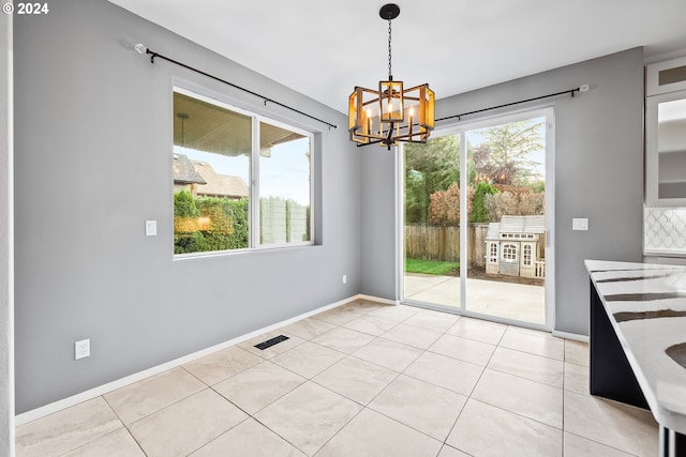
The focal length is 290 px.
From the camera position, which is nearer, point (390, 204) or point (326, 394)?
point (326, 394)

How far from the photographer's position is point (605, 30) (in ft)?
7.98

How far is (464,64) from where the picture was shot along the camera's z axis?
9.78 feet

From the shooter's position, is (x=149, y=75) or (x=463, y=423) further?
(x=149, y=75)

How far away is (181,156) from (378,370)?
2546mm

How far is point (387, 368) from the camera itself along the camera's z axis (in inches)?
95.7

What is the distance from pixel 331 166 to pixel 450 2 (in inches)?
90.9

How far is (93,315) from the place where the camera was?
2.06 metres

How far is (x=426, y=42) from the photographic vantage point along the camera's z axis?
8.51 feet

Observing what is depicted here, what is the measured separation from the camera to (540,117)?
3230 mm

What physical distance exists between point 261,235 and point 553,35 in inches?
132

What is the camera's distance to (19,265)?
5.84 ft

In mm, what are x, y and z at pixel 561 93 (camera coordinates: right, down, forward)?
(2215, -1372, 2984)

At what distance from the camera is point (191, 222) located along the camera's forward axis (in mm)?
2719

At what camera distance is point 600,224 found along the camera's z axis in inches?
112

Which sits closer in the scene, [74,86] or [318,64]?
[74,86]

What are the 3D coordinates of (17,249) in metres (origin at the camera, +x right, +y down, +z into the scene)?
(-1.96, 0.13, 1.77)

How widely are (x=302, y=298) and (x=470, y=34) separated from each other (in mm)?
3185

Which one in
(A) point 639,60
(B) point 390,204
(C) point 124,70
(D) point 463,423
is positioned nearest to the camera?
(D) point 463,423

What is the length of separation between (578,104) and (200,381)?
426cm

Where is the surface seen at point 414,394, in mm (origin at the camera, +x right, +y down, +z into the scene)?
(502, 1170, 2070)

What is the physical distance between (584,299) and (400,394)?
223cm

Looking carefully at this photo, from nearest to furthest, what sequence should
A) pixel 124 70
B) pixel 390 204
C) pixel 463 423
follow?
pixel 463 423
pixel 124 70
pixel 390 204
